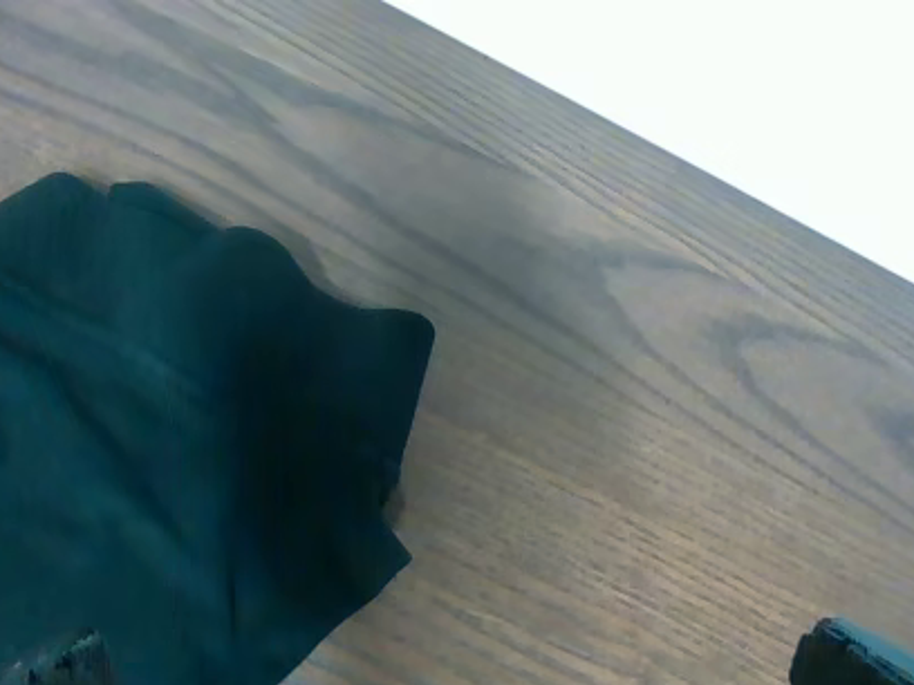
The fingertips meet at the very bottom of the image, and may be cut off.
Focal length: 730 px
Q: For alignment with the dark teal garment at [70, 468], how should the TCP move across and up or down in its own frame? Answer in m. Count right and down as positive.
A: -0.126, 0.051
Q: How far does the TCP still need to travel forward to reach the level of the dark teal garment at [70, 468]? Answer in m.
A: 0.133
